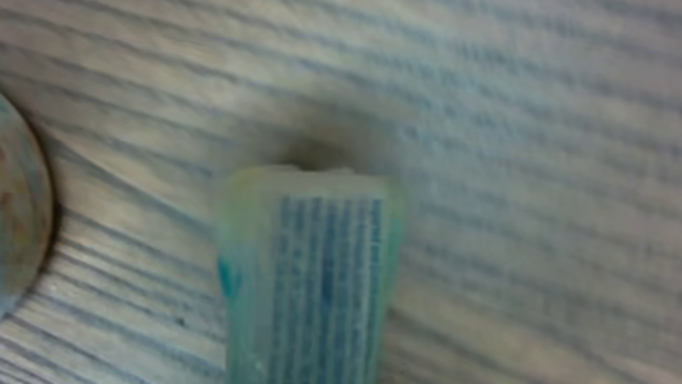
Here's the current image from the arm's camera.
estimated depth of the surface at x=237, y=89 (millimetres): 122
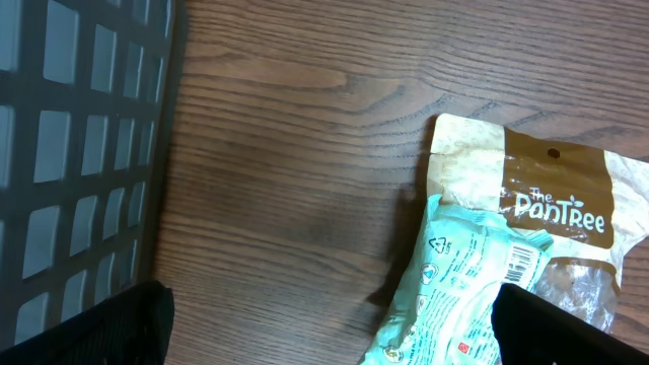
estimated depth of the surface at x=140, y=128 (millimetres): 179
